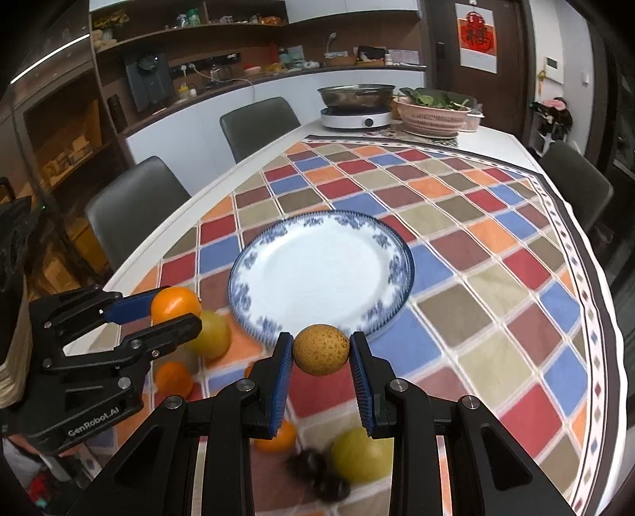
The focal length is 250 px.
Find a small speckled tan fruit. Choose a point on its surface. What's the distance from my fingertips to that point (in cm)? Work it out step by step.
Where the fingertips would meet: pixel (323, 341), depth ~ 12.9 cm
Small speckled tan fruit: pixel (320, 349), depth ~ 10.3 cm
Ahead = object depth - fingertip depth = 10.3 - 12.9 = -2.6 cm
Right of the fingertips ~ -0.1 cm
Down from the fingertips ~ -0.3 cm
Straight-line distance = sqrt(ahead**2 + right**2 + down**2) = sqrt((-2.6)**2 + (-0.1)**2 + (-0.3)**2) = 2.6 cm
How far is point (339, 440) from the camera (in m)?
0.141
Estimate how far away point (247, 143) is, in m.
0.794
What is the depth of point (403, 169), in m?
0.453
